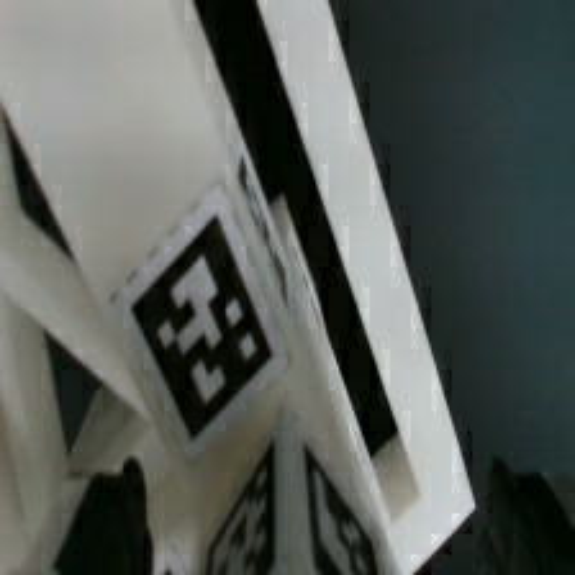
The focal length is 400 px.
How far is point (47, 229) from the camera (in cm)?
17.2
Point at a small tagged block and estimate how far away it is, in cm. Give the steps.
Location: (196, 314)
Edge pixels: (136, 353), (262, 296)
Apparent size = √((262 − 136)² + (353 − 296)²) = 138 px
Real size ≈ 2.7 cm
Depth = focal length × real size / apparent size = 400 × 2.7 / 138 = 7.8 cm
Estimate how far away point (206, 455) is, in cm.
8.9
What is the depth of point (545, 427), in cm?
21.1
